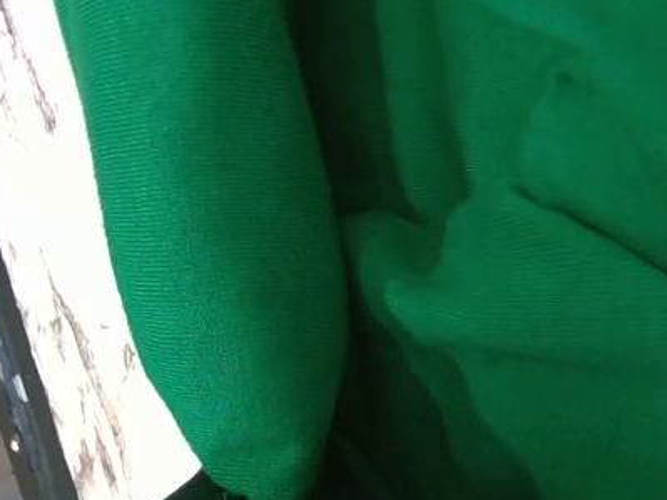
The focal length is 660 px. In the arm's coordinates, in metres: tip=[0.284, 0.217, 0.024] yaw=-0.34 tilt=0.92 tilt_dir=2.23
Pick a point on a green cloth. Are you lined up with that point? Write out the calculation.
Green cloth: pixel (557, 166)
Where the gripper would land if lowered straight down: (296, 430)
Error right in the picture ≈ 0.057 m
Error up in the picture ≈ 0.066 m
Picture right, in the arm's axes = (cos(yaw), sin(yaw)) = (cos(-0.34), sin(-0.34)) = (0.943, -0.333)
Picture up, in the arm's axes = (-sin(yaw), cos(yaw)) = (0.333, 0.943)
Move = error right × picture right + error up × picture up = 0.057 × (0.943, -0.333) + 0.066 × (0.333, 0.943) = (0.076, 0.043) m
Goal = tip + move = (0.284, 0.217) + (0.076, 0.043) = (0.360, 0.260) m
Distance to move = √(0.076² + 0.043²) = 0.087 m
Lined up (within 0.02 m)? 0.087 ≥ 0.02, so no
